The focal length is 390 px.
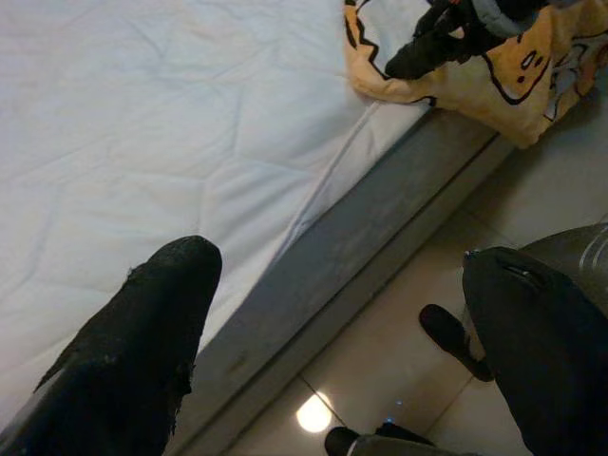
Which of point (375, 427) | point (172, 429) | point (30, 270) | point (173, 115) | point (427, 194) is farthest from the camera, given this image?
point (375, 427)

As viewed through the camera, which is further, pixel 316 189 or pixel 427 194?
pixel 427 194

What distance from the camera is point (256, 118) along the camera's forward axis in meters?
0.35

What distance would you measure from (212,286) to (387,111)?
311 millimetres

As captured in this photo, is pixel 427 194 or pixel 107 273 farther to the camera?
pixel 427 194

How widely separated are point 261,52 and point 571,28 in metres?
0.37

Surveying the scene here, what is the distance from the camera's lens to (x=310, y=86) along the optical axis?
0.36m

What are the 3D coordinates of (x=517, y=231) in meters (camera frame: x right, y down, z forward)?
(0.470, 0.001, 0.875)

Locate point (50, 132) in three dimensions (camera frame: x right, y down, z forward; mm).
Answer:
(-240, -92, 362)

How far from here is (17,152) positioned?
14.03 inches

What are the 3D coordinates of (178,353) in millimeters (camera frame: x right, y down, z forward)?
(-25, 24, 75)

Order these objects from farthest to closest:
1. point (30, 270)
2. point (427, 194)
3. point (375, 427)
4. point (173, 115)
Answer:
point (375, 427)
point (427, 194)
point (173, 115)
point (30, 270)

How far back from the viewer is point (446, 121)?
17.07 inches

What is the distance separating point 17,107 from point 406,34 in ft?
1.24

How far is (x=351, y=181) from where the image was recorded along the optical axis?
38.4 centimetres

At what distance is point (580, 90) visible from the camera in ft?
2.30

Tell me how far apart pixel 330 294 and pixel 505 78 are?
0.34 metres

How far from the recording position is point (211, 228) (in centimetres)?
33.0

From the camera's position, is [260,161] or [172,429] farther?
[260,161]

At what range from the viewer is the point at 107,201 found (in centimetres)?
32.7

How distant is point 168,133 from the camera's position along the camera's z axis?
347mm

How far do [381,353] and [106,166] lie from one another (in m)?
0.65

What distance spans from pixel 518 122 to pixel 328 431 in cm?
63.8
